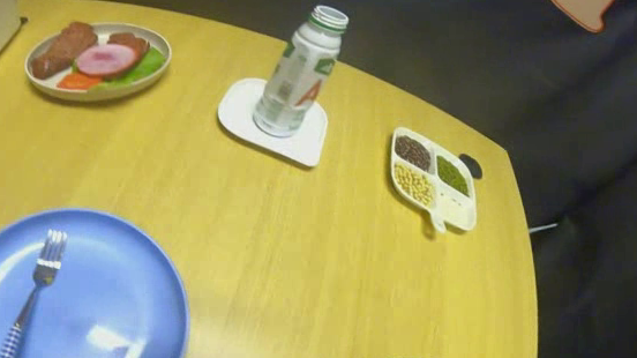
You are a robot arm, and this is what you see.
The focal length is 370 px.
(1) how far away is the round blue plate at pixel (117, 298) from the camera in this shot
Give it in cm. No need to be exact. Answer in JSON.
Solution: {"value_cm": 25}
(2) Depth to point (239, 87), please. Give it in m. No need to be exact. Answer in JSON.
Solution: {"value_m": 0.49}
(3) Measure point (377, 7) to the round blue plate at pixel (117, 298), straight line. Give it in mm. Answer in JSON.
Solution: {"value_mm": 607}
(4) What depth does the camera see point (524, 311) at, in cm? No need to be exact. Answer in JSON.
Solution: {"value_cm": 49}
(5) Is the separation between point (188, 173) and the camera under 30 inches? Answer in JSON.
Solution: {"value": true}
